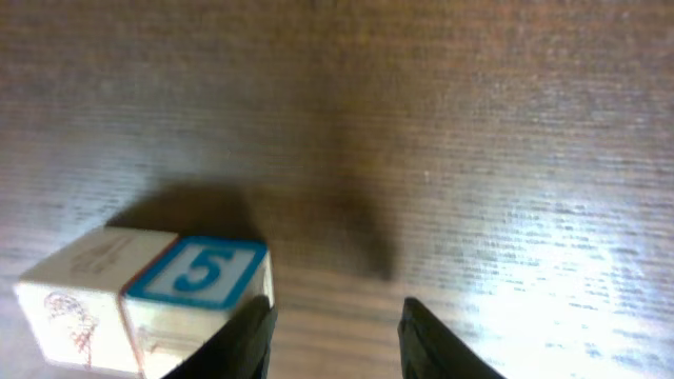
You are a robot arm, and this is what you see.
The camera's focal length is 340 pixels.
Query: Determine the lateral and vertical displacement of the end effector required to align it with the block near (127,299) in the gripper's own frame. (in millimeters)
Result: Left by 51 mm, up by 11 mm.
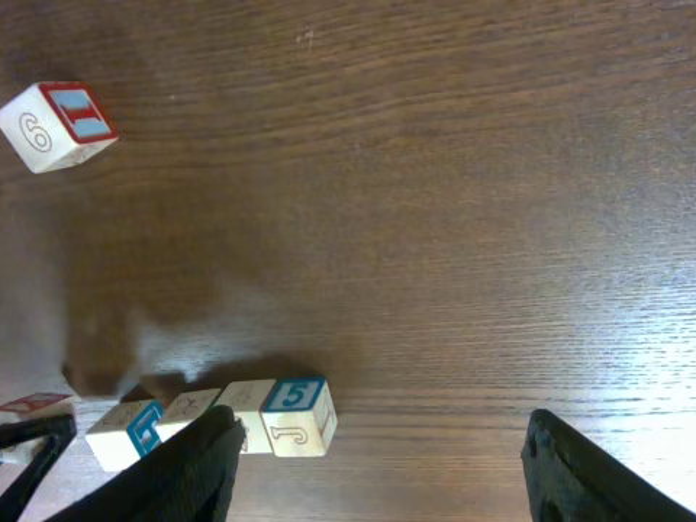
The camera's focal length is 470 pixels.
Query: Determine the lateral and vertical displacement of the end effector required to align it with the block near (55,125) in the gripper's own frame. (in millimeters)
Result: Left by 144 mm, up by 39 mm.
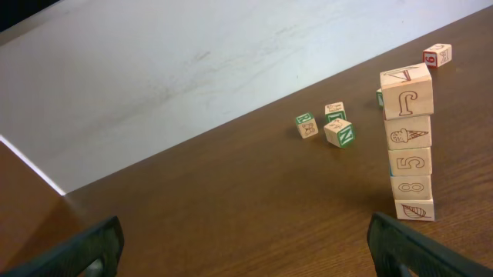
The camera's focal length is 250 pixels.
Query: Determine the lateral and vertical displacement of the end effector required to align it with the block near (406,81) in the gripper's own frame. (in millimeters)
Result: Right by 113 mm, up by 32 mm.
